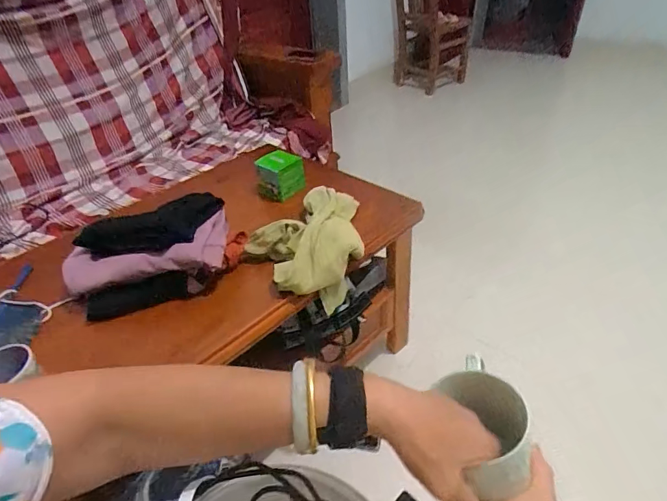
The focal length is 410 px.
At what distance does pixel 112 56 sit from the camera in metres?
1.457

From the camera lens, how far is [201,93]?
69.55 inches

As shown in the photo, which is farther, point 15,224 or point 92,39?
point 92,39

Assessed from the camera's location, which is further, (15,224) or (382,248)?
(15,224)

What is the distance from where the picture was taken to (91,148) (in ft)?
4.857

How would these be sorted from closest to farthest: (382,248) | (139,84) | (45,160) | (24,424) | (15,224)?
(24,424) → (382,248) → (15,224) → (45,160) → (139,84)

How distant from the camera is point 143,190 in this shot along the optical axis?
4.377ft

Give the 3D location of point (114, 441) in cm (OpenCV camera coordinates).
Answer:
(-15.1, 13.1, 27.7)

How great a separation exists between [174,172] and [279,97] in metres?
0.549

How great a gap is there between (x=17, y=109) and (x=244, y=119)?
800mm

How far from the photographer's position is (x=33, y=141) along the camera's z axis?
1.332 metres

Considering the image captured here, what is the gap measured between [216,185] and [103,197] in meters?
0.439

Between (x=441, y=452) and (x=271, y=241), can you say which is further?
(x=271, y=241)

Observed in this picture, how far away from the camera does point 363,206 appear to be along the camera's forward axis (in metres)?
1.030

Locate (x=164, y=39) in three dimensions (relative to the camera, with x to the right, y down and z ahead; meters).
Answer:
(-0.610, -0.761, 1.469)

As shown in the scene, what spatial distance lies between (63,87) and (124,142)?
25.4 centimetres

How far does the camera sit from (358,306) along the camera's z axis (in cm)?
94.4

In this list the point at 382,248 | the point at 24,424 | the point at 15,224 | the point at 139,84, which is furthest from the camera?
the point at 139,84

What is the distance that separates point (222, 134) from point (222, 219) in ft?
3.139

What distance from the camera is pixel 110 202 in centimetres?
130.2

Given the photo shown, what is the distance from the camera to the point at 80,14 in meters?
1.312

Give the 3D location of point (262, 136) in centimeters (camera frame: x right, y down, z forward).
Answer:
(-27.8, -44.3, 160.2)

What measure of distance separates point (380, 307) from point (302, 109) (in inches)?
36.81
